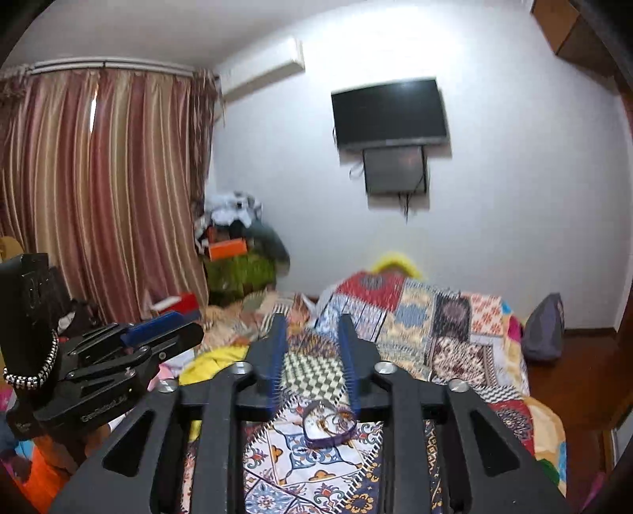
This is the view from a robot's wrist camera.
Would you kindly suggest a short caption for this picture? Robot gripper over a colourful bed
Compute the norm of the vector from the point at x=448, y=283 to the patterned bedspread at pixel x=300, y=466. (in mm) 1466 millimeters
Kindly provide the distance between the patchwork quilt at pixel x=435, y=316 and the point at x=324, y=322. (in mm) 385 millimeters
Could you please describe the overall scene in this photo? A black gripper reaches over a bed covered with a colourful patchwork spread, with a dark ring-shaped item lying on it. Behind the bed is a pale wall with a mounted screen and an air conditioner, and striped curtains hang to the left. Assorted belongings are piled near the curtains, and a dark bag stands to the right of the bed.
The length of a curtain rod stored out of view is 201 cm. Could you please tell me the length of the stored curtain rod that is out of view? 201 cm
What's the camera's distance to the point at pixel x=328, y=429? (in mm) 353 millimeters
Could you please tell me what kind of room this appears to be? It appears to be a bedroom with a bed, curtains and a wall-mounted screen.
